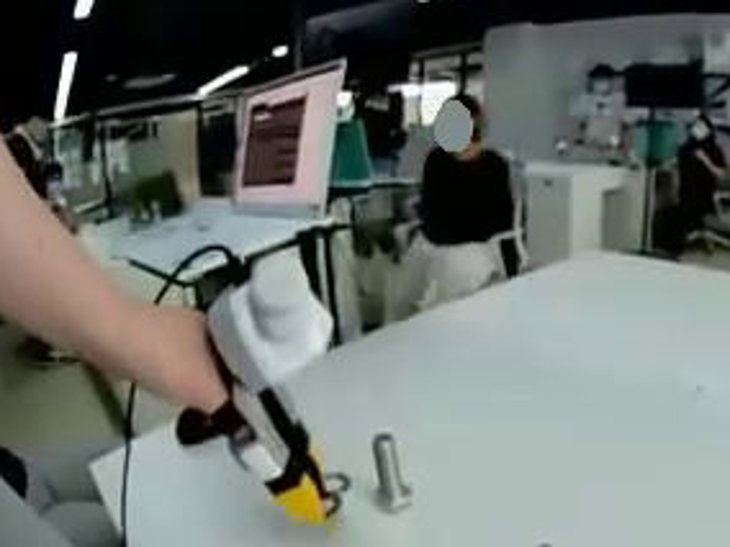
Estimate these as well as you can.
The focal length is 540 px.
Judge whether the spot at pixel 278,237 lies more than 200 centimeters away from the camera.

No.

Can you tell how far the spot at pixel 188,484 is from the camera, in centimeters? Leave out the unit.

51.4

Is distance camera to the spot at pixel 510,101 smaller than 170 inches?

No.

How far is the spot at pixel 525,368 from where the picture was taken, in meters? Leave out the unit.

0.656

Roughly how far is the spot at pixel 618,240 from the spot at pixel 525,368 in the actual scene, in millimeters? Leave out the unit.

3562

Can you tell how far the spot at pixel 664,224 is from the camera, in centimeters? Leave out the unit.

392.1

